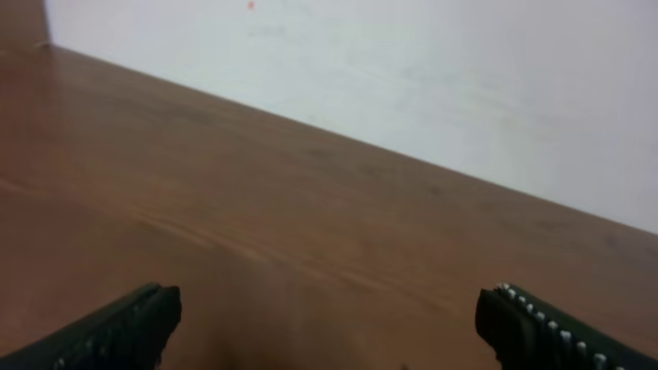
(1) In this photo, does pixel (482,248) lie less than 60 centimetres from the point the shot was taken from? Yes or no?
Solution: yes
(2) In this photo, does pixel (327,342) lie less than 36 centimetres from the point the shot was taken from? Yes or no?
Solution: yes
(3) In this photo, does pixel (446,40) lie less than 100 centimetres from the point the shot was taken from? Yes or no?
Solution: yes
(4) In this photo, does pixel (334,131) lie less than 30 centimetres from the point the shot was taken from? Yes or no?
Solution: no
